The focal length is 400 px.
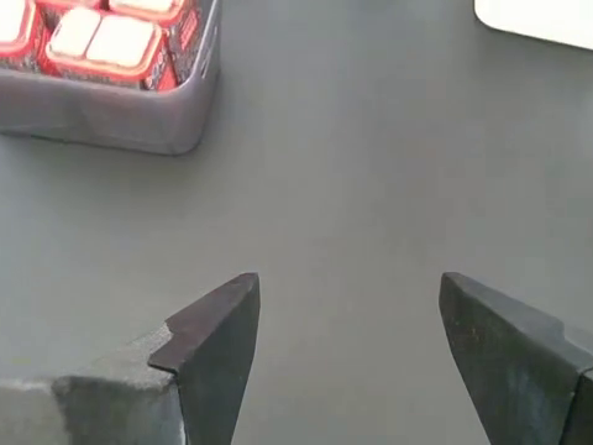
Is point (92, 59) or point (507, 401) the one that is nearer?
point (507, 401)

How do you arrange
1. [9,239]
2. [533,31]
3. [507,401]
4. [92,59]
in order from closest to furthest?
[507,401] → [92,59] → [9,239] → [533,31]

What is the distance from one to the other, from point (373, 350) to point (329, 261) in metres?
0.072

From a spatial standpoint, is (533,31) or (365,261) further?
(533,31)

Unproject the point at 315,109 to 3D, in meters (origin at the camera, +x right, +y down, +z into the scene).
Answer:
(0.017, -0.102, 0.364)

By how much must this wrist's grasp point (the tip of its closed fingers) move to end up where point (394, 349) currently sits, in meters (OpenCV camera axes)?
(0.056, 0.070, 0.173)

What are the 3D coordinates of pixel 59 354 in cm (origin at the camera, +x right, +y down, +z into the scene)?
(-15.5, 8.6, 26.5)

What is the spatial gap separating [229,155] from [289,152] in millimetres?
51

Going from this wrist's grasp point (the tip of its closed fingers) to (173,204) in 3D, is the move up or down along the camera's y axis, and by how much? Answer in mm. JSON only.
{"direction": "up", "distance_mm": 34}

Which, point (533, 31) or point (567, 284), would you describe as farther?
point (533, 31)

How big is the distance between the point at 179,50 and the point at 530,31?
368 millimetres

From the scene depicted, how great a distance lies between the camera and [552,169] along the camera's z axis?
1.171 ft

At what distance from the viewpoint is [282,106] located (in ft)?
1.188

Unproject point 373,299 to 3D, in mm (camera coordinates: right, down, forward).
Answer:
(57, 57, 295)

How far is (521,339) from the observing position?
68mm

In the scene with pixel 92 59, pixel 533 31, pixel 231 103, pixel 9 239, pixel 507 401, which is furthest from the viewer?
pixel 533 31

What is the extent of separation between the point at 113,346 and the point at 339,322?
0.155 m

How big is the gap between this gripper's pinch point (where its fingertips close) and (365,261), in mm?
203

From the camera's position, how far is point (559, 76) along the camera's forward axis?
40.7 cm

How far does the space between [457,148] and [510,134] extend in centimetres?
6.0

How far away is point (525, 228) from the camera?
330 millimetres

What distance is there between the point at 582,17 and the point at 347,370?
0.427m

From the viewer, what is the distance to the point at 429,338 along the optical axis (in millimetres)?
287

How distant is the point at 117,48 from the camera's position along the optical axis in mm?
263

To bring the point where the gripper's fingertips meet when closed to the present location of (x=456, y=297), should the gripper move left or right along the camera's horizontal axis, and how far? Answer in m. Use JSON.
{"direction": "right", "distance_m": 0.023}

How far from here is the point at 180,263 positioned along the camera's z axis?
0.296m

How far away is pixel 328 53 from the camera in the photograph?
39.3 cm
